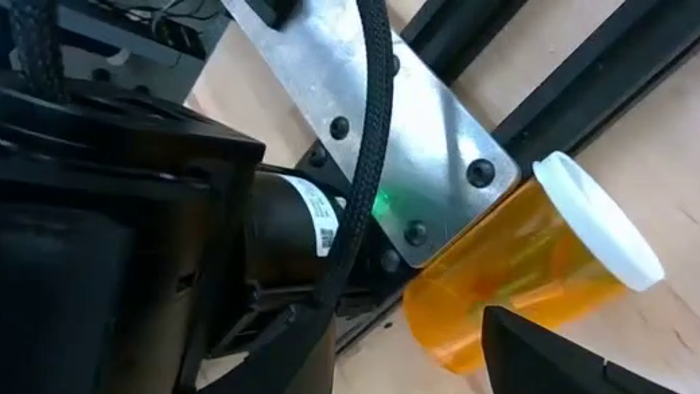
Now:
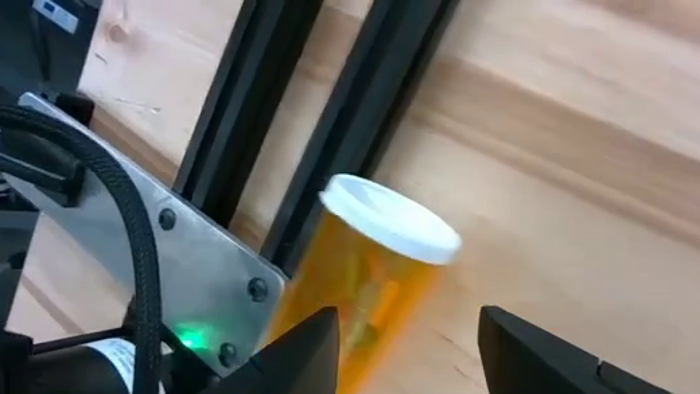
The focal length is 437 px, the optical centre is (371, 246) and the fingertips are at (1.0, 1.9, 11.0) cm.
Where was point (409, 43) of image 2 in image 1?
out of view
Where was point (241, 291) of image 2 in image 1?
[459, 168]
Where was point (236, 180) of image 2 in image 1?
[477, 41]
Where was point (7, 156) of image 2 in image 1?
out of view
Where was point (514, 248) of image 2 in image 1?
out of view
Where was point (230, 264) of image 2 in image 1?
[455, 135]
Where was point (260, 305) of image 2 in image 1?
[477, 191]
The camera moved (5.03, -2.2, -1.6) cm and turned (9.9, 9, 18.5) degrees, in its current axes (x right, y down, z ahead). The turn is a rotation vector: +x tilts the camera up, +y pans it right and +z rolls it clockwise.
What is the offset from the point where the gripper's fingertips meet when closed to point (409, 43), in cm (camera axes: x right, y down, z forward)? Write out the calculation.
Match in image 1: out of view, so can't triangulate
Depth ≈ 14.6 cm
Right of the camera = (x - centre x) · depth / focal length = (409 - 371) · 14.6 / 437 = 1.3 cm
Down from the camera = (y - centre y) · depth / focal length = (43 - 246) · 14.6 / 437 = -6.8 cm
From the fingertips = (right, down, depth) - fingertips = (1.3, -6.8, 14.6) - (1.0, 1.9, 11.0) = (0.3, -8.7, 3.6) cm
Between the fingers? no
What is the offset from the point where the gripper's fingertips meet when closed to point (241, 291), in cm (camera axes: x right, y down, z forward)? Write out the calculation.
Match in image 1: (459, 168)
Lens distortion: small
Corrected for the turn = (459, 168) rotated by (-9.9, -9, -18.5) degrees = (373, 232)
Parallax in x = 373 - 241 = 132 px
Pixels from centre = 373 - 371 = 2 px
Depth = (focal length · move right - pixels from centre · move ahead) / parallax = (437 · 5.03 - 2 · (-1.6)) / 132 = (2198.11 - (-3.2)) / 132 = 2201.31 / 132 = 16.7 cm
Right of the camera = (x - centre x) · depth / focal length = (241 - 371) · 16.7 / 437 = -5.0 cm
Down from the camera = (y - centre y) · depth / focal length = (291 - 246) · 16.7 / 437 = 1.7 cm
From the fingertips = (right, down, depth) - fingertips = (-5.0, 1.7, 16.7) - (1.0, 1.9, 11.0) = (-6.0, -0.2, 5.7) cm
Between the fingers? no
